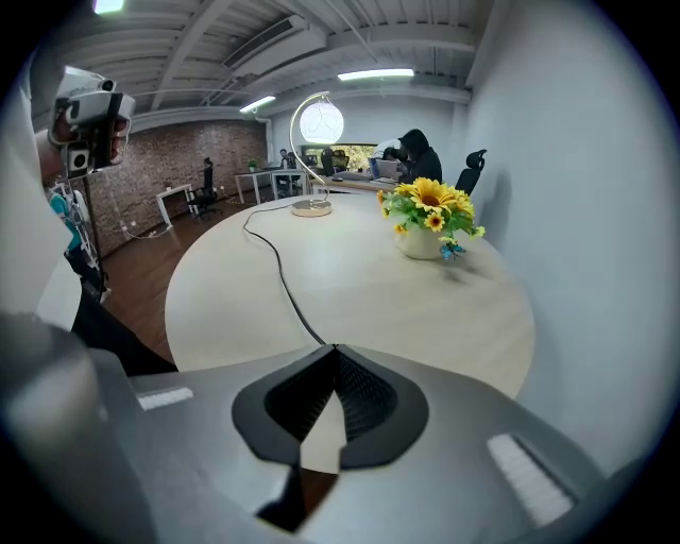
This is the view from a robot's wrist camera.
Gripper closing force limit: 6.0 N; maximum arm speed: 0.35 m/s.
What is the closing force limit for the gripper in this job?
The gripper's closing force limit is 6.0 N.

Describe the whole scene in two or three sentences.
A gripper faces a pale round table in an office-like room, with a lamp and a pot of yellow flowers on the table. Behind it are desks, office chairs and a person in a dark hooded top. The room has a brick wall, a wooden-looking floor and ceiling lights.

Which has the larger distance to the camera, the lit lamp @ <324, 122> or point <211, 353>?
Farther: the lit lamp @ <324, 122>

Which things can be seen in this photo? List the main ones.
A round table, a lamp with a cord, a pot of yellow flowers, desks, office chairs, a person in dark clothing and a black-and-grey gripper are in view.

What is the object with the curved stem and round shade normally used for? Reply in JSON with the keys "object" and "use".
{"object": "table lamp", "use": "giving light"}

